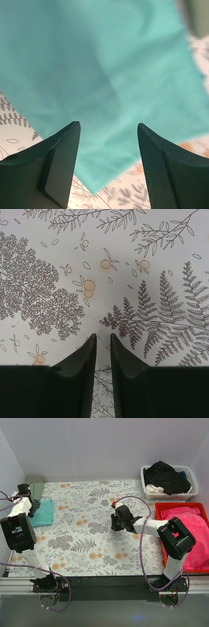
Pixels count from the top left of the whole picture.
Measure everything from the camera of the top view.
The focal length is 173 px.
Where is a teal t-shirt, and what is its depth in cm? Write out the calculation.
Location: (95, 64)
Edges: (11, 104), (188, 34)
Apparent span = sqrt((188 - 11)^2 + (104 - 34)^2) = 190 px
True span ≈ 20.8 cm
Distance = focal length * true span / apparent span = 173 * 20.8 / 190 = 18.9 cm
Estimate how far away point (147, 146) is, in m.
0.108
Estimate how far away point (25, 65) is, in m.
0.178
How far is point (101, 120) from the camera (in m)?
0.201
